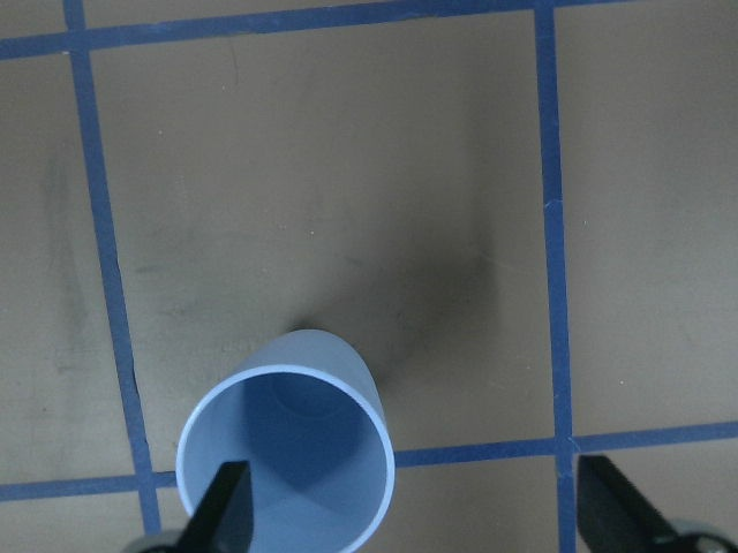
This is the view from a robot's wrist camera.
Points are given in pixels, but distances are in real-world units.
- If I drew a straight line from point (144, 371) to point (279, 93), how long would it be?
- 16.6 centimetres
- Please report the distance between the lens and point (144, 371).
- 29.3 centimetres
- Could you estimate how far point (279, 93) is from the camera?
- 27.3 centimetres
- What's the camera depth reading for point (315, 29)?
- 26.9 centimetres
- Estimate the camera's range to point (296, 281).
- 28.7 centimetres
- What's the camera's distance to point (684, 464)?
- 30.4 centimetres
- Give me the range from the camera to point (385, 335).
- 29.2 centimetres
